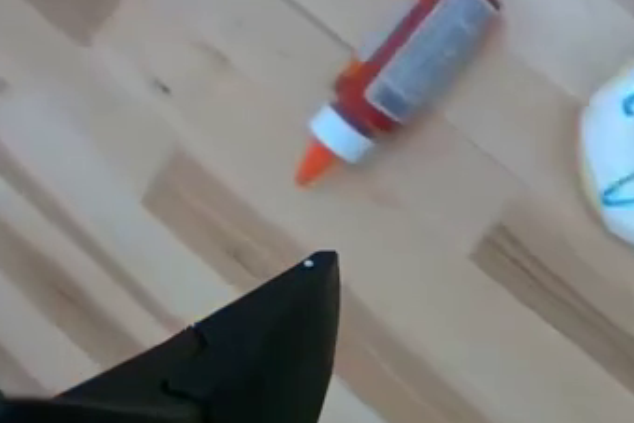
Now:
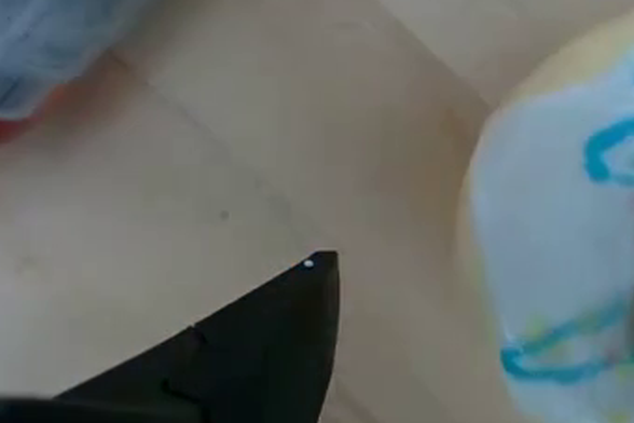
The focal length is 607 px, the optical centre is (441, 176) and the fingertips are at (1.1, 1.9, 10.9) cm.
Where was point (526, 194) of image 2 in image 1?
[600, 123]
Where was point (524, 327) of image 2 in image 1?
[607, 181]
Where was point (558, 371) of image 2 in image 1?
[624, 201]
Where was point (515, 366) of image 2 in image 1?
[607, 199]
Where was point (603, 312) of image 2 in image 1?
out of view
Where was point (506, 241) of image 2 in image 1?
[595, 142]
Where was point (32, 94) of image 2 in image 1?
[407, 111]
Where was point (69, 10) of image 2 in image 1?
[427, 76]
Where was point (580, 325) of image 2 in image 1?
[630, 177]
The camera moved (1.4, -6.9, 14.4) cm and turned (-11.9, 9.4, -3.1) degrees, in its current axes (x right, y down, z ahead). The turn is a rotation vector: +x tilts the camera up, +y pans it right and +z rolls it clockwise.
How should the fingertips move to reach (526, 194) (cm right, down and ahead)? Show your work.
In image 1: (600, 123)
Lens distortion: small
Corrected for the turn = (600, 123) rotated by (11.9, -9.4, 3.1) degrees = (507, 1)
Parallax in y = 1 - 194 = -193 px
Pixels from centre = 1 - 176 = -175 px
Depth = (focal length * move down - pixels from centre * move ahead) / parallax = (607 * (-6.9) - (-175) * 14.4) / (-193) = (-4188.3 - (-2520)) / (-193) = -1668.3 / (-193) = 8.6 cm
Right of the camera = (x - centre x) * depth / focal length = (526 - 441) * 8.6 / 607 = 1.2 cm
Down from the camera = (y - centre y) * depth / focal length = (194 - 176) * 8.6 / 607 = 0.3 cm
Offset = (right, down, depth) - fingertips = (1.2, 0.3, 8.6) - (1.1, 1.9, 10.9) = (0.1, -1.6, -2.3) cm
Between the fingers? no
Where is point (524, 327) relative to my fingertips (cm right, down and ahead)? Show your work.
In image 1: (607, 181)
Lens distortion: small
Corrected for the turn = (607, 181) rotated by (11.9, -9.4, 3.1) degrees = (508, 61)
Parallax in y = 61 - 327 = -266 px
Pixels from centre = 61 - 176 = -115 px
Depth = (focal length * move down - pixels from centre * move ahead) / parallax = (607 * (-6.9) - (-115) * 14.4) / (-266) = (-4188.3 - (-1656)) / (-266) = -2532.3 / (-266) = 9.5 cm
Right of the camera = (x - centre x) * depth / focal length = (524 - 441) * 9.5 / 607 = 1.3 cm
Down from the camera = (y - centre y) * depth / focal length = (327 - 176) * 9.5 / 607 = 2.4 cm
Offset = (right, down, depth) - fingertips = (1.3, 2.4, 9.5) - (1.1, 1.9, 10.9) = (0.2, 0.5, -1.4) cm
Between the fingers? yes
